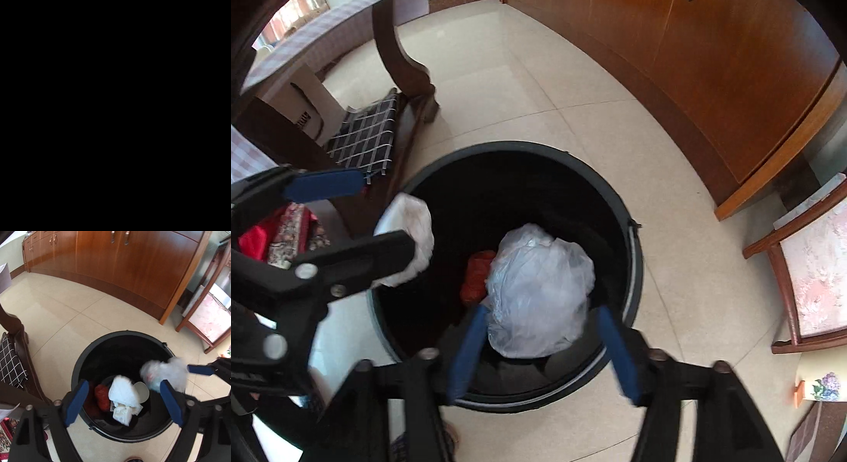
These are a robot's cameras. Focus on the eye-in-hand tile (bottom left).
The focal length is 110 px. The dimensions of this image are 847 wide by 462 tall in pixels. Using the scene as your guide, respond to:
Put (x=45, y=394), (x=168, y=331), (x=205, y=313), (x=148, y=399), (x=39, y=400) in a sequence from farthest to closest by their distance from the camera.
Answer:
(x=168, y=331) > (x=205, y=313) > (x=45, y=394) > (x=148, y=399) > (x=39, y=400)

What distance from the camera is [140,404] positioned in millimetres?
326

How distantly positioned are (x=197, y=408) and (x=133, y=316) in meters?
0.64

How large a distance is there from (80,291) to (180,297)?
2.846ft

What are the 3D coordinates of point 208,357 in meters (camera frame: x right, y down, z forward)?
(0.677, 0.072, 0.572)

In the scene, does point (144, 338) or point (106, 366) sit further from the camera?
point (106, 366)

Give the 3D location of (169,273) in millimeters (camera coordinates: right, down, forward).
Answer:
(258, -369, 402)

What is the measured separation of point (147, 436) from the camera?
138 millimetres

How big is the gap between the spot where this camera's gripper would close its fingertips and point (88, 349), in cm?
12.1

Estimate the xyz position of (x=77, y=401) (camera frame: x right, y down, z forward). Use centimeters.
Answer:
(-3.5, 4.9, 8.4)

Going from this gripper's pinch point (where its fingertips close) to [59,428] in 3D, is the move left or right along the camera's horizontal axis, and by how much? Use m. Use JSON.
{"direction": "left", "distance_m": 0.046}

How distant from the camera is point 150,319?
66.2 centimetres

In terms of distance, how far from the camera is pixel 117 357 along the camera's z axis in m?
0.33

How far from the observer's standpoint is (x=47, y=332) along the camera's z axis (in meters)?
0.52

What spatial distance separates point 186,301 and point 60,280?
1.24m

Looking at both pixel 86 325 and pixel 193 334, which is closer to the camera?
pixel 86 325

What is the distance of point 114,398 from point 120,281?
2.132ft

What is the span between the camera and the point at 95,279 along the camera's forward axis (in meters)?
0.70

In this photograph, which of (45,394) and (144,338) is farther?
(45,394)

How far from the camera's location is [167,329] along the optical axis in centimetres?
63.7

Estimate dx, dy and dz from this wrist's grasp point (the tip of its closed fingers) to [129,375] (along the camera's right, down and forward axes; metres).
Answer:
(0.046, 0.071, 0.290)

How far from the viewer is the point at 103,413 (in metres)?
0.30

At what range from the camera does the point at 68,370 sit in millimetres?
434

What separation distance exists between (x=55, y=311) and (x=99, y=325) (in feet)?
1.09

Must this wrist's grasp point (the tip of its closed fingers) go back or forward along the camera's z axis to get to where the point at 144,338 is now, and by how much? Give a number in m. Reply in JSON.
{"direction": "forward", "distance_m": 0.130}

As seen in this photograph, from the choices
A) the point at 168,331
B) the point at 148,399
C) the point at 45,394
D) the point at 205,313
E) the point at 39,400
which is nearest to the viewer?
the point at 39,400

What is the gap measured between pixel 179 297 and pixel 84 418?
625mm
